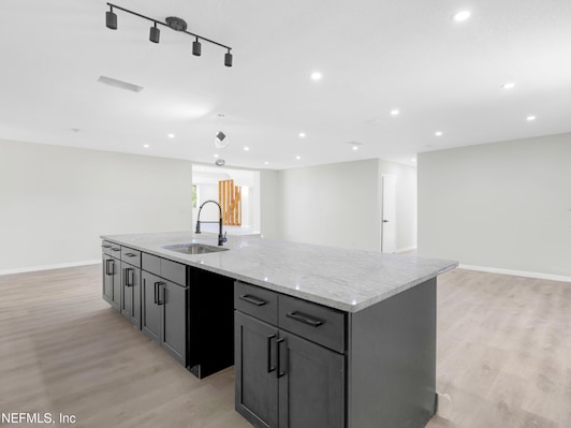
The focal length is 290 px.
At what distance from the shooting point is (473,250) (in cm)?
575

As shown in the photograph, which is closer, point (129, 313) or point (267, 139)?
point (129, 313)

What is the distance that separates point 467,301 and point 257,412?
3392 mm

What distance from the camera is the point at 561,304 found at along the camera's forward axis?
11.9 ft

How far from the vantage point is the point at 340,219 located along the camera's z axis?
27.3 feet

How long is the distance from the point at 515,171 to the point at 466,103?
9.44 feet

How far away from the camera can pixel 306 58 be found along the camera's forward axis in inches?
96.5

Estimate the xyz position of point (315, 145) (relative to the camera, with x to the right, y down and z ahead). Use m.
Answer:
(0.64, -1.44, 6.05)

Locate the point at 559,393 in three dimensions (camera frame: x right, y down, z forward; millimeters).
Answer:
(1886, 1228, 1902)

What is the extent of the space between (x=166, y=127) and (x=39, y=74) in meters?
1.93

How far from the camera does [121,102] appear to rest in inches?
145

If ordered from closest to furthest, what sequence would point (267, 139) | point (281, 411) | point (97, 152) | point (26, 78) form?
point (281, 411), point (26, 78), point (267, 139), point (97, 152)

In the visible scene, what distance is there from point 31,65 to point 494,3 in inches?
145

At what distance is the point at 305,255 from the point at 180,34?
73.9 inches

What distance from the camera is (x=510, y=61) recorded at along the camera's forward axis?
236cm

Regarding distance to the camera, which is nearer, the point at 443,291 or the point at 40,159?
the point at 443,291

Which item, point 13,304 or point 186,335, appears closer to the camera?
point 186,335

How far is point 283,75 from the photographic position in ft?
9.19

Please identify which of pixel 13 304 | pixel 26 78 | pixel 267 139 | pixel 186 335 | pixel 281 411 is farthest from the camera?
pixel 267 139

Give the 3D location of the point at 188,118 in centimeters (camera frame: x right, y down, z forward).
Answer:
(-139, -139, 430)

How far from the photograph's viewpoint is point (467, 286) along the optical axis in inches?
175

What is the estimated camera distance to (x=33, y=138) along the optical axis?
574 centimetres

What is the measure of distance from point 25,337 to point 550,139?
779cm
